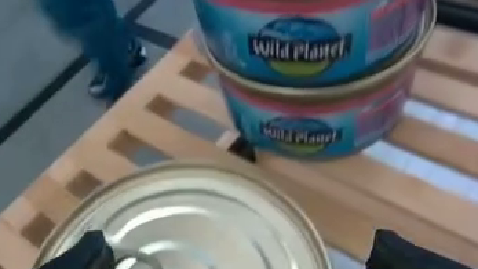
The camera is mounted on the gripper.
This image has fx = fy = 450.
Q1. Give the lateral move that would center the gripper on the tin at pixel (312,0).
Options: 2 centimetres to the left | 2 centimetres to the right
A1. 2 centimetres to the right

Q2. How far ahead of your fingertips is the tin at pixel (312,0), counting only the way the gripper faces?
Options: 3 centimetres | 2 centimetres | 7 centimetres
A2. 3 centimetres

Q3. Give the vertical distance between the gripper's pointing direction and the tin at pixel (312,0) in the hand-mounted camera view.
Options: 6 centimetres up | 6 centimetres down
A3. 6 centimetres up

